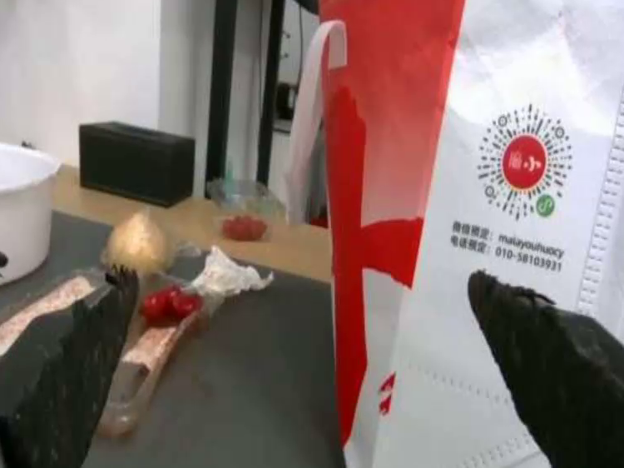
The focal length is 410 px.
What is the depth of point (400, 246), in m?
0.248
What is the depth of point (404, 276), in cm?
24.7
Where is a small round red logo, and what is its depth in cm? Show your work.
Location: (526, 161)
Endpoints: (502, 161), (546, 161)
Apparent size = 546 − 502 = 44 px
Real size ≈ 2.2 cm
Distance = focal length × real size ÷ apparent size = 410 × 2.2 ÷ 44 = 20.5 cm
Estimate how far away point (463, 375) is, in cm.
24.2
